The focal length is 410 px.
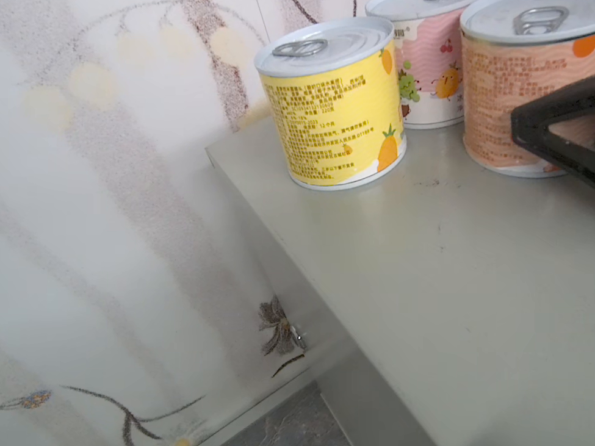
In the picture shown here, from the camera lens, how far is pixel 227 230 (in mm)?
471

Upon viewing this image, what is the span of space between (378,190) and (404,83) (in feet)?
0.225

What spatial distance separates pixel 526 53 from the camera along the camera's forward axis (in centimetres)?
15.8

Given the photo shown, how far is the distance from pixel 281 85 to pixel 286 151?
40mm

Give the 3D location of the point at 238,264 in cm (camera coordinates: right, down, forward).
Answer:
(-6.5, 4.7, 49.2)

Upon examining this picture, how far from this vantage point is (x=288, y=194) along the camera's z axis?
0.239 metres

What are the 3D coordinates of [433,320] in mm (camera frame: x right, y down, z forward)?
(51, 34, 144)

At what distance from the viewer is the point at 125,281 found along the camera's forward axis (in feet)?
1.453

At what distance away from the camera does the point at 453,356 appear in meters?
0.131

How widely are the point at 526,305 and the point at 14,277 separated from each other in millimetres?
422

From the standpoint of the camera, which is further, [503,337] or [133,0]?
[133,0]

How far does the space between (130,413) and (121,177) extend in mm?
272

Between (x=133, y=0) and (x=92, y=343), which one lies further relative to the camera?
(x=92, y=343)

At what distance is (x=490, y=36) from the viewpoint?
0.166m

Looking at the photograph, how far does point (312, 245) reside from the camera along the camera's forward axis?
19.8 centimetres

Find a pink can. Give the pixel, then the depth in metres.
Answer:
(429, 67), 0.228 metres

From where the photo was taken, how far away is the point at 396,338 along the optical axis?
0.471 feet

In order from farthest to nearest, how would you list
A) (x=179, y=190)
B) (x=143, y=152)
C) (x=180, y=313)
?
(x=180, y=313) → (x=179, y=190) → (x=143, y=152)

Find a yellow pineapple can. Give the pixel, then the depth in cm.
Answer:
(334, 105), 20.0 cm
